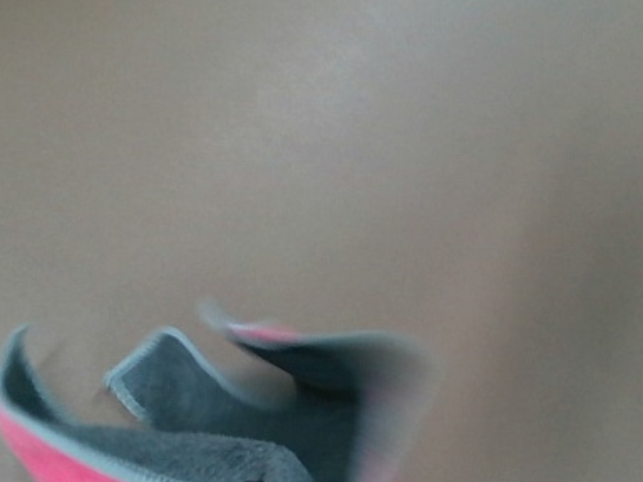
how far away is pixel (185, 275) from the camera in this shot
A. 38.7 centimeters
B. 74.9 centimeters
A
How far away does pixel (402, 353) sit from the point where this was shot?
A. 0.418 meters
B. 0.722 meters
A
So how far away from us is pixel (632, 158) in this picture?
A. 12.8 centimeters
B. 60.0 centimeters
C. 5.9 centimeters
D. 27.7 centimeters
B
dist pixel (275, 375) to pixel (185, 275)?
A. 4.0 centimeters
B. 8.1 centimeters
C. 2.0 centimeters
B
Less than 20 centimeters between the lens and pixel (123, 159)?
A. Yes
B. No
B
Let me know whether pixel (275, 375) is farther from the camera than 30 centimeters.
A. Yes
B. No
A
